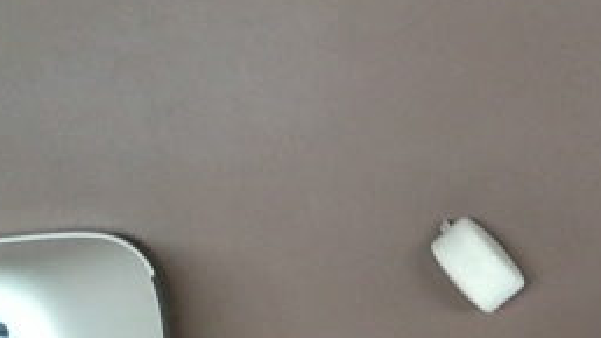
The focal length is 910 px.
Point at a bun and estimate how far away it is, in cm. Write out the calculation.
Position in the image: (476, 264)
Edges: (440, 222), (509, 302)
Size in pixels = sqrt((509 - 440)**2 + (302 - 222)**2) = 106 px
Physical size ~ 7.0 cm
Distance = focal length * physical size / size in pixels = 910 * 7.0 / 106 = 60.1 cm
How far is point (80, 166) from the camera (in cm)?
63.6
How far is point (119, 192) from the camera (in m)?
0.635
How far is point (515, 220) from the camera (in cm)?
62.6
